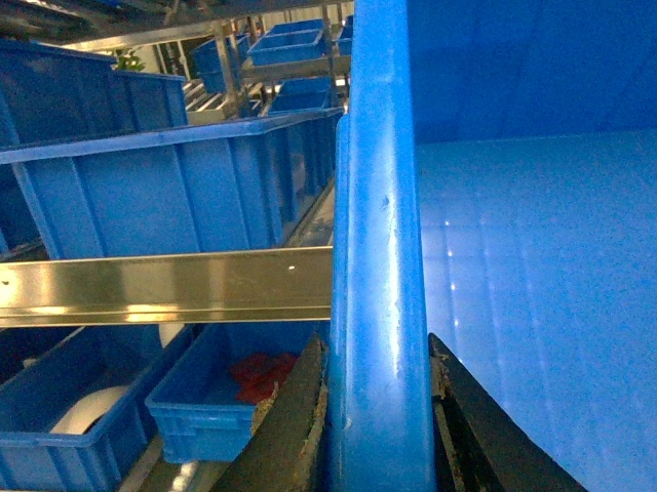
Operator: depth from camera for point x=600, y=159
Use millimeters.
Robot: about 272 millimeters
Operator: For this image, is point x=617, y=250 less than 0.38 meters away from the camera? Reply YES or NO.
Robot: YES
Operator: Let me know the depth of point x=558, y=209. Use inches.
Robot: about 10.2 inches
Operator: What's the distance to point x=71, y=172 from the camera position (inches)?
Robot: about 20.6 inches
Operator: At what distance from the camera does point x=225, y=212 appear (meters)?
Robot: about 0.503 meters
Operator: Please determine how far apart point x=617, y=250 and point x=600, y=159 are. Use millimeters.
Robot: about 66 millimeters
